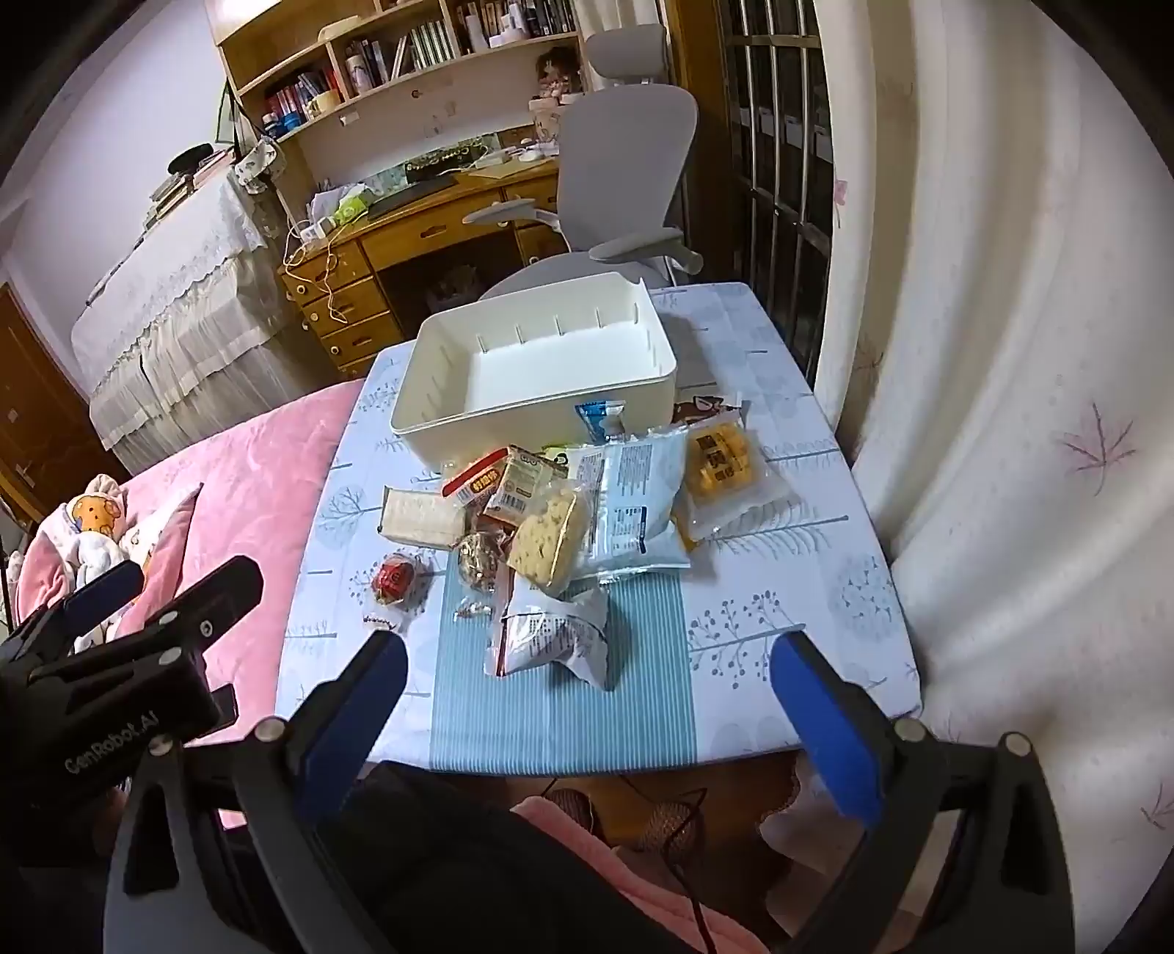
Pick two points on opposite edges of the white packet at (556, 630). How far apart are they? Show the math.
Actual span ≈ 9.2 cm
Endpoints: (491, 622), (605, 637)
Apparent span = √((605 − 491)² + (637 − 622)²) = 115 px
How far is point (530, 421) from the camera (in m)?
0.461
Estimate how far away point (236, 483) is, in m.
0.802
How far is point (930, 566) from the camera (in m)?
0.301
